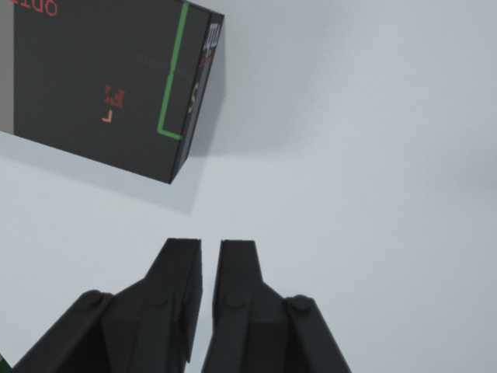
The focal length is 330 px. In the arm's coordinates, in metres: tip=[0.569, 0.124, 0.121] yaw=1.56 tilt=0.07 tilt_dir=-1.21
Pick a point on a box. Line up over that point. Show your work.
Box: pixel (77, 74)
Going straight down, the gripper lands at: (234, 177)
Offset right in the image ~ -0.055 m
Offset up in the image ~ 0.052 m
Image right, in the arm's axes = (cos(yaw), sin(yaw)) = (cos(1.56), sin(1.56)) = (0.011, 1.000)
Image up, in the arm's axes = (-sin(yaw), cos(yaw)) = (-1.000, 0.011)
Move = offset right * image right + offset up * image up = -0.055 * (0.011, 1.000) + 0.052 * (-1.000, 0.011) = (-0.053, -0.054) m
Target = tip + move = (0.569, 0.124) + (-0.053, -0.054) = (0.516, 0.070) m
Distance to move = sqrt((-0.053)**2 + (-0.054)**2) = 0.076 m
Lined up already (within 0.02 m)? 0.076 >= 0.02, so no
